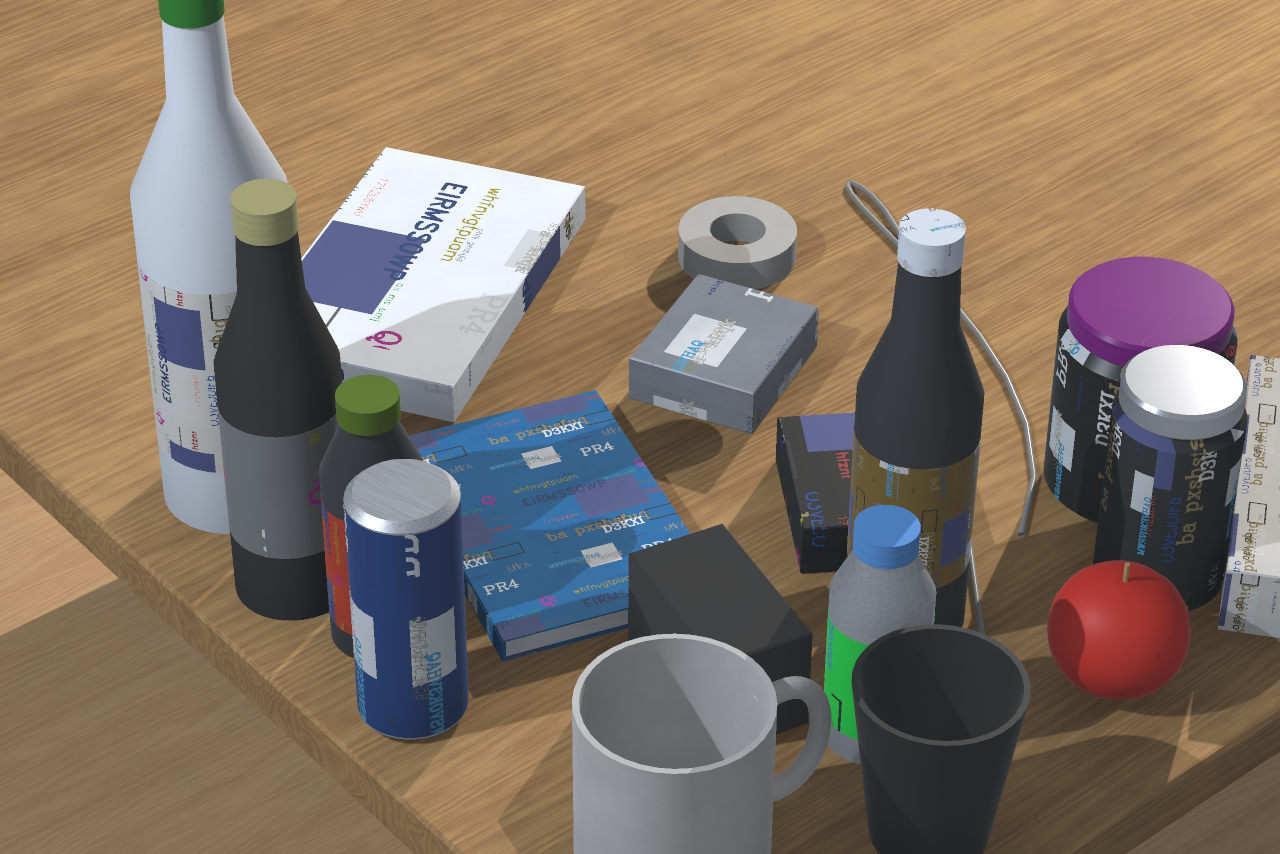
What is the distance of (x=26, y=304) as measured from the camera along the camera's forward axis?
1767 mm

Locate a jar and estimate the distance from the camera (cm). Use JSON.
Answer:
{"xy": [1174, 467], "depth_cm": 149.8}

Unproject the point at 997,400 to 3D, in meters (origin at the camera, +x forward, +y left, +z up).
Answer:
(1.700, -0.193, 0.014)

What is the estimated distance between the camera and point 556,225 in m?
1.787

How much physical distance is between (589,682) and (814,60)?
70.2 cm

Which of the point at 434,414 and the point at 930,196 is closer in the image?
the point at 434,414

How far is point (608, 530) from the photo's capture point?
159.1 cm

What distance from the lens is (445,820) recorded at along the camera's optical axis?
144.7 cm

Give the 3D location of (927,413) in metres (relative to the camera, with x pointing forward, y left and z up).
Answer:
(1.452, -0.133, 0.006)

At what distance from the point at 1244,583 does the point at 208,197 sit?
1.749 feet

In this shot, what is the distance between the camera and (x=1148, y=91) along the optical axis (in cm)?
195.0

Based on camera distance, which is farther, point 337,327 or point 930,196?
point 930,196

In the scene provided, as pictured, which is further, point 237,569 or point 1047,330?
point 1047,330

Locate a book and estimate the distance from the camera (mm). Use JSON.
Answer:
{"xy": [550, 519], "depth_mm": 1598}

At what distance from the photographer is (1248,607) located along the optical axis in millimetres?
1541

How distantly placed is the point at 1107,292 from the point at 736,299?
23.4cm

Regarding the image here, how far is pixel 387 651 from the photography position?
145.1cm

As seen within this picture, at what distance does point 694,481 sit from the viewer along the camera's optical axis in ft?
5.394

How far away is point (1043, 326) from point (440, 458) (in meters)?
0.356
